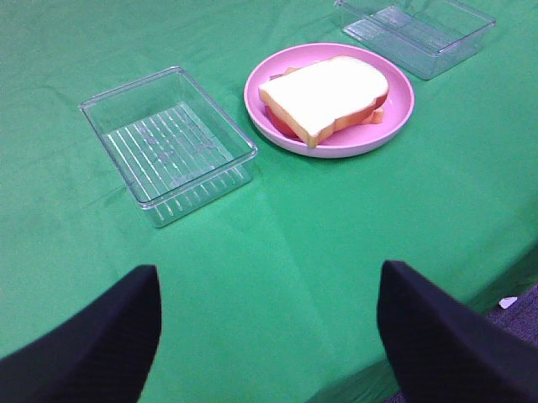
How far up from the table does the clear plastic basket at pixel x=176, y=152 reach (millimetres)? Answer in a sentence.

Its top is 49 mm up.

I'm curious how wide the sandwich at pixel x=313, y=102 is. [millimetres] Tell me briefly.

Best guess: 153 mm.

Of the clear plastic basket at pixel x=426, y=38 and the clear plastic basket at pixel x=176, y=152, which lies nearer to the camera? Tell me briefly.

the clear plastic basket at pixel x=176, y=152

